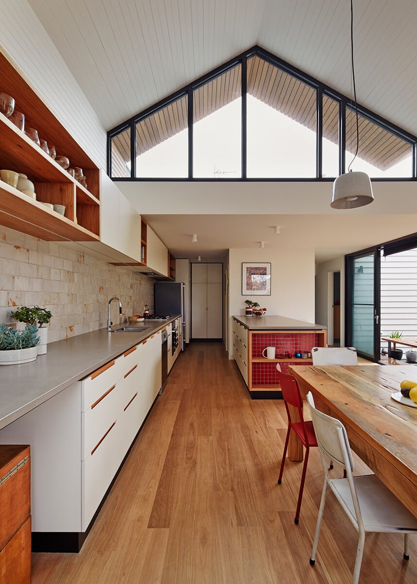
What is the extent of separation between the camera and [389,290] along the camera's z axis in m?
5.90

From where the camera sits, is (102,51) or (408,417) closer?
(408,417)

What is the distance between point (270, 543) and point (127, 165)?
4.00 m

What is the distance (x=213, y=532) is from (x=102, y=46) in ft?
12.8

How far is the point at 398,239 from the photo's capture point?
5289 millimetres

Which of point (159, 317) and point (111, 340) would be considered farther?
point (159, 317)

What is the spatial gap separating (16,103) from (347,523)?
286 centimetres

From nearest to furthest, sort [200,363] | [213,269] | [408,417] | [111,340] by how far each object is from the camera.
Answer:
[408,417]
[111,340]
[200,363]
[213,269]

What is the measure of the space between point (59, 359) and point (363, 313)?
6149mm

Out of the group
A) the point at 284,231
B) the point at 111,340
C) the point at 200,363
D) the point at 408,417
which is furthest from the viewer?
the point at 200,363

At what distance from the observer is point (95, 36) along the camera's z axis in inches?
104

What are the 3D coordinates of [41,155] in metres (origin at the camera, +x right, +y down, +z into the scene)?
(-0.83, -0.68, 1.48)

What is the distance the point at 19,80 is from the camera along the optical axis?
1327 millimetres

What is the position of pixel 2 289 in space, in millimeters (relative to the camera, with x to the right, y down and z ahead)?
(-1249, -13, 1792)

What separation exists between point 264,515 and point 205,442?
944 mm

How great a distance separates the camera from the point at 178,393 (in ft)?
12.9

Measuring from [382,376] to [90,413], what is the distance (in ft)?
6.25

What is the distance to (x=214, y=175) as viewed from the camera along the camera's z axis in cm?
384

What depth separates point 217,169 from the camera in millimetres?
3873

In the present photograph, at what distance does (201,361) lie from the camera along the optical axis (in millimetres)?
5844

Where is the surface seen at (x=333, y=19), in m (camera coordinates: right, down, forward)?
(1.30, -2.84, 3.09)

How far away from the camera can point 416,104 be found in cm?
344

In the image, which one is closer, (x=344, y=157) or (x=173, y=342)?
(x=344, y=157)
